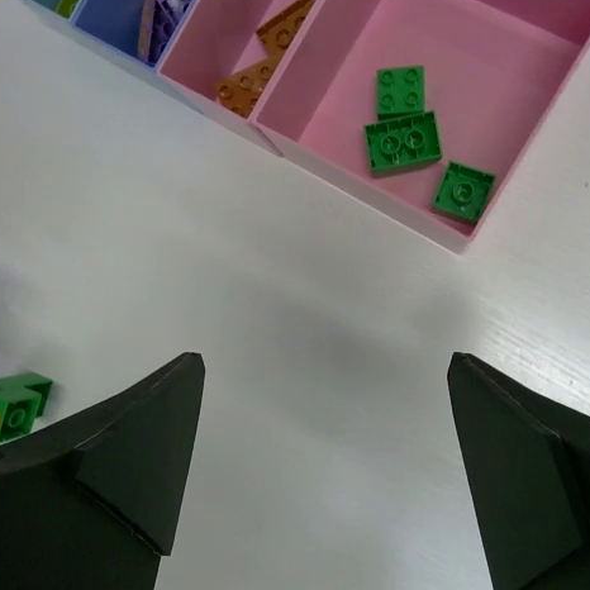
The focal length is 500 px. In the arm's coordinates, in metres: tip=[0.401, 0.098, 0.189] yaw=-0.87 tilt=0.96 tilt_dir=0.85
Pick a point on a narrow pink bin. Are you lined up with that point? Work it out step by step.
Narrow pink bin: pixel (231, 39)
Spot straight below the gripper: (387, 348)
Gap right in the image ~ -0.107 m
Gap up in the image ~ 0.219 m
Image right, in the arm's axes = (cos(yaw), sin(yaw)) = (cos(-0.87), sin(-0.87)) = (0.645, -0.764)
Image up, in the arm's axes = (-sin(yaw), cos(yaw)) = (0.764, 0.645)
Move = gap right * image right + gap up * image up = -0.107 * (0.645, -0.764) + 0.219 * (0.764, 0.645) = (0.098, 0.223) m
Goal = tip + move = (0.401, 0.098) + (0.098, 0.223) = (0.499, 0.321) m
Distance to move = sqrt(0.098**2 + 0.223**2) = 0.244 m
Lined up (within 0.02 m)? 0.244 >= 0.02, so no
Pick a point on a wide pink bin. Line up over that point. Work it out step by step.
Wide pink bin: pixel (515, 71)
Spot straight below the gripper: (387, 348)
Gap right in the image ~ 0.090 m
Gap up in the image ~ 0.186 m
Image right, in the arm's axes = (cos(yaw), sin(yaw)) = (cos(-0.87), sin(-0.87)) = (0.645, -0.764)
Image up, in the arm's axes = (-sin(yaw), cos(yaw)) = (0.764, 0.645)
Move = gap right * image right + gap up * image up = 0.090 * (0.645, -0.764) + 0.186 * (0.764, 0.645) = (0.200, 0.051) m
Goal = tip + move = (0.401, 0.098) + (0.200, 0.051) = (0.601, 0.149) m
Distance to move = sqrt(0.200**2 + 0.051**2) = 0.206 m
Lined up before the move (within 0.02 m)? 0.206 >= 0.02, so no
